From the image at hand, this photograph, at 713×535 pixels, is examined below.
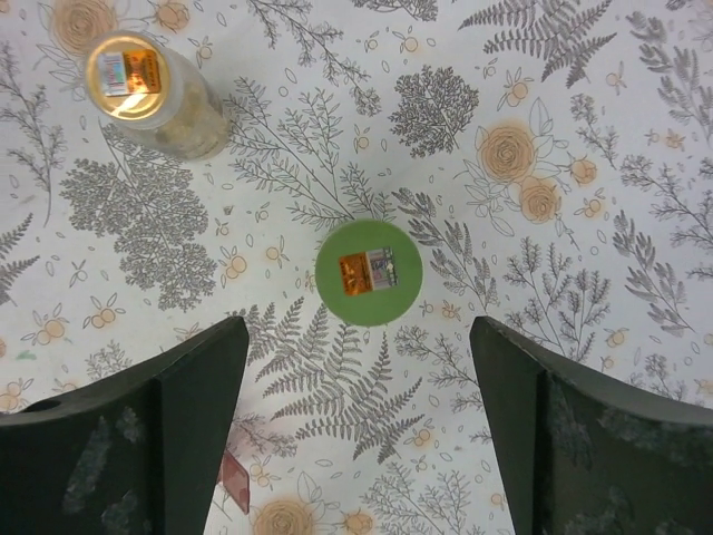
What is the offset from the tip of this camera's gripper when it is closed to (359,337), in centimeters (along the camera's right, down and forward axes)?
(0.1, 2.7, 16.1)

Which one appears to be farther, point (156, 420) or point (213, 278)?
point (213, 278)

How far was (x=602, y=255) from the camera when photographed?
316mm

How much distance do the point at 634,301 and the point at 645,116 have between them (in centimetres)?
13.4

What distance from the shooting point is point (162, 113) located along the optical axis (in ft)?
0.655

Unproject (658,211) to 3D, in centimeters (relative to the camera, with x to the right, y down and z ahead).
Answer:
(21.8, -4.5, 31.6)

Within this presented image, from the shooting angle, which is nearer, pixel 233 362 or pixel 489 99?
pixel 233 362

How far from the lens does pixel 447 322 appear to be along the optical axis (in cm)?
31.3

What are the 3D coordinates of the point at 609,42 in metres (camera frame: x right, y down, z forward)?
(0.173, -0.159, 0.300)

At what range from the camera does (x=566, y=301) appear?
31.8cm

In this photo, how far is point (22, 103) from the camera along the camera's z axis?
0.277m

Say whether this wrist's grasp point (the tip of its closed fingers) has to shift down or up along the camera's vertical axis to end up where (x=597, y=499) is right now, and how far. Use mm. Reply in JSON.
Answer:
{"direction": "down", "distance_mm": 18}

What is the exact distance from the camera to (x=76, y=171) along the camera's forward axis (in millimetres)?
284

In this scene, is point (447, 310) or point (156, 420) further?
point (447, 310)

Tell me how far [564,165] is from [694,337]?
0.552 feet

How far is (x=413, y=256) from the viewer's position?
0.199 meters

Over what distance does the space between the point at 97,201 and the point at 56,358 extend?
11.2 cm

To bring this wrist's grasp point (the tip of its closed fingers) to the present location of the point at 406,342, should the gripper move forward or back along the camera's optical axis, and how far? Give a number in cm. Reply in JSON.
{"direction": "forward", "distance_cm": 16.4}

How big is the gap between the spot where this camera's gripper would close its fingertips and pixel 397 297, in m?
0.054

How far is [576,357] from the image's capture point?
0.323 m

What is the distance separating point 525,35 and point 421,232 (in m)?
0.152

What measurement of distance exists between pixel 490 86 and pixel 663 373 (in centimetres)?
25.2

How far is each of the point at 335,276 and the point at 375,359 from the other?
5.18 inches

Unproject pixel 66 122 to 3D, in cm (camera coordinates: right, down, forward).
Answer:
(-19.1, -9.8, 28.0)

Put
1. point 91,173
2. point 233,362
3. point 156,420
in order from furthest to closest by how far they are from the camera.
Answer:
1. point 91,173
2. point 233,362
3. point 156,420

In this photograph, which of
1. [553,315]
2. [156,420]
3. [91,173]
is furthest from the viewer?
[553,315]

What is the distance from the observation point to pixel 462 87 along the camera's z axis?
29.6 cm
